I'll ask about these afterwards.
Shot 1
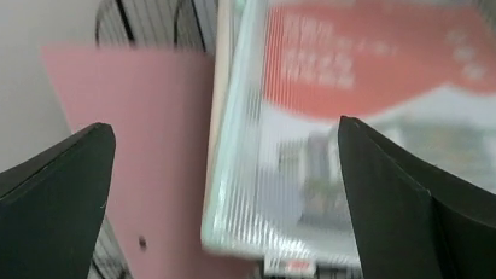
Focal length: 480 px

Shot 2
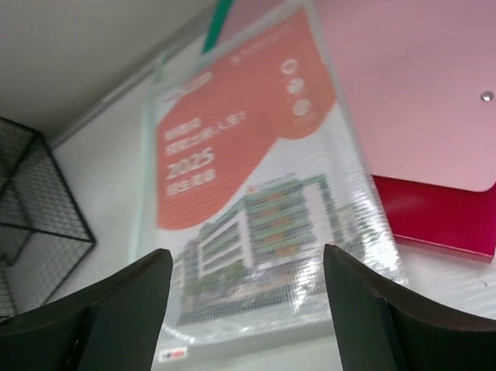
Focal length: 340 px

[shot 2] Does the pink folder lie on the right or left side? right
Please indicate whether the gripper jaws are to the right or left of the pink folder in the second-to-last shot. right
